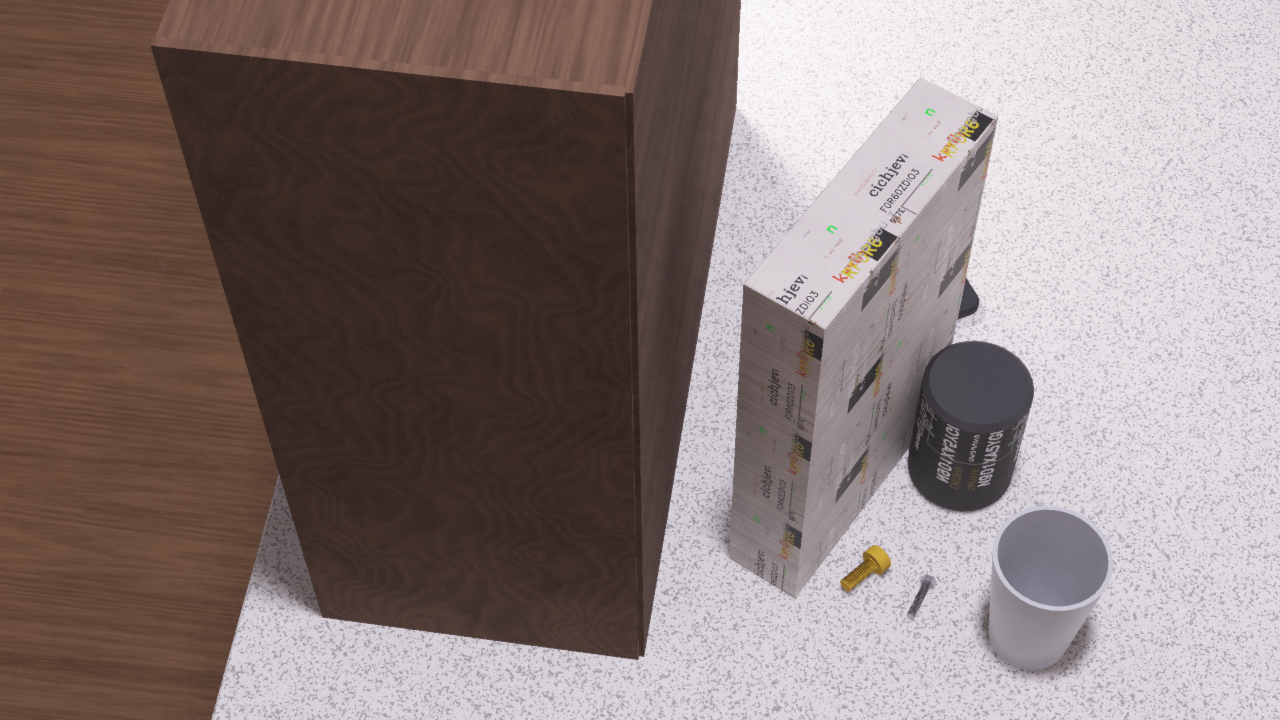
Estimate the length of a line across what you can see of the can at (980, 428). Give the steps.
Real size: about 7.2 cm
Endpoints: (916, 411), (1021, 440)
Size in pixels = sqrt((1021 - 916)^2 + (440 - 411)^2) = 109 px
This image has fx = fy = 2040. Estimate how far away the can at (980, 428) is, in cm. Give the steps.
Depth = focal length * real size / size in pixels = 2040 * 7.2 / 109 = 134.8 cm
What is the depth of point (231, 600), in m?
2.127
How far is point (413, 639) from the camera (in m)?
1.374
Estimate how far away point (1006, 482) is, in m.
1.414
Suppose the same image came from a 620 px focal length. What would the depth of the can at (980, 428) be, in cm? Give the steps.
Depth = focal length * real size / size in pixels = 620 * 7.2 / 109 = 41.0 cm
